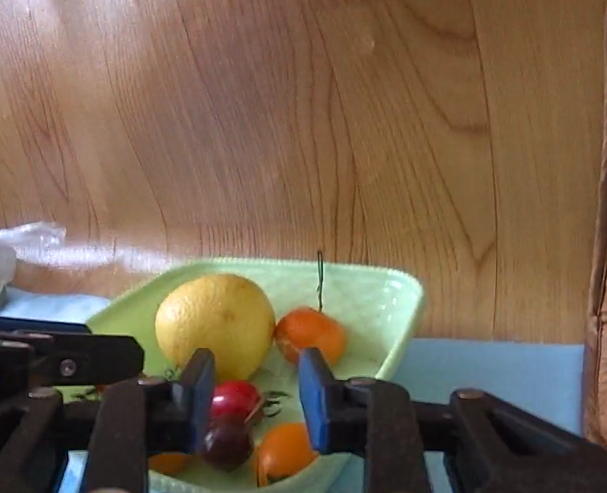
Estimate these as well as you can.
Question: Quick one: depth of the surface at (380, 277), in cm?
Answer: 27.4 centimetres

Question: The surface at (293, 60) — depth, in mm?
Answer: 292 millimetres

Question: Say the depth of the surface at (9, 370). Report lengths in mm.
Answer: 106 millimetres

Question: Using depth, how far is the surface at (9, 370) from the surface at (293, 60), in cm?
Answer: 24.7 centimetres

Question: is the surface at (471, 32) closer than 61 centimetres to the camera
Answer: yes

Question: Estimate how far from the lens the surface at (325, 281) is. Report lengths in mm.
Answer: 289 millimetres

